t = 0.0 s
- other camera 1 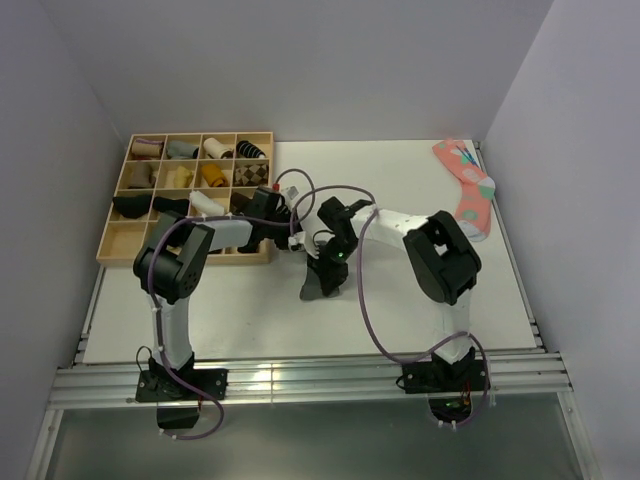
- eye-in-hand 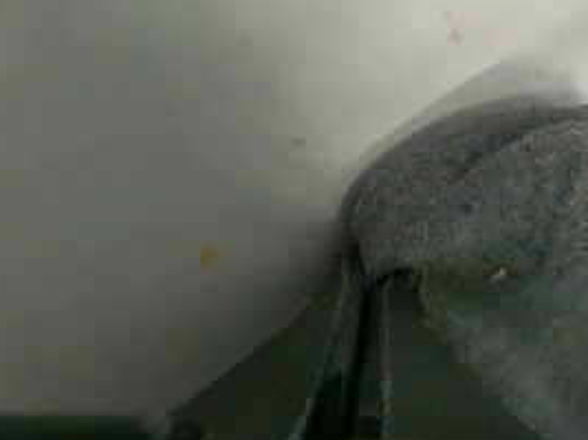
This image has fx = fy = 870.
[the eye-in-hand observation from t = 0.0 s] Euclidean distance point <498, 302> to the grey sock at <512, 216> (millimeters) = 15
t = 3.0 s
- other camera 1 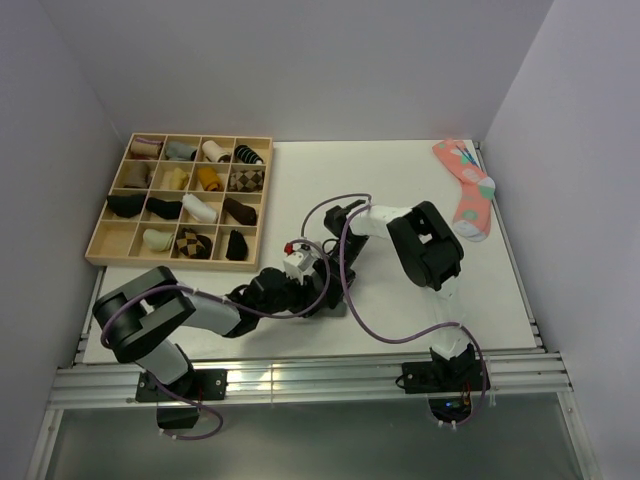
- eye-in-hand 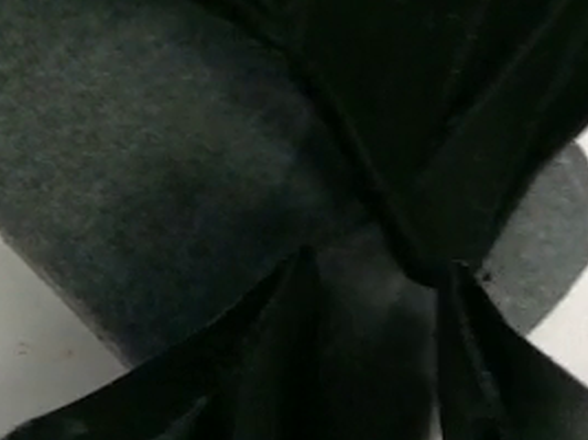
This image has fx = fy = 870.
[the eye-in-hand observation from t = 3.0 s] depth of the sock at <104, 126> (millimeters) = 142
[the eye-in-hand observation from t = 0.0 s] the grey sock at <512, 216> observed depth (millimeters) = 147
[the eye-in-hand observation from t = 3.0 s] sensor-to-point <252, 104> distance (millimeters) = 147
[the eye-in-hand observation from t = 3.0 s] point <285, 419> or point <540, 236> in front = point <285, 419>
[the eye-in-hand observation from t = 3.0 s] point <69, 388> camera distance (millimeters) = 155
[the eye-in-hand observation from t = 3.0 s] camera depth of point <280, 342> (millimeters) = 111
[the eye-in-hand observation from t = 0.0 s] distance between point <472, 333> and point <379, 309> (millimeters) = 37
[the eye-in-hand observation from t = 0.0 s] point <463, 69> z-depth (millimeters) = 152
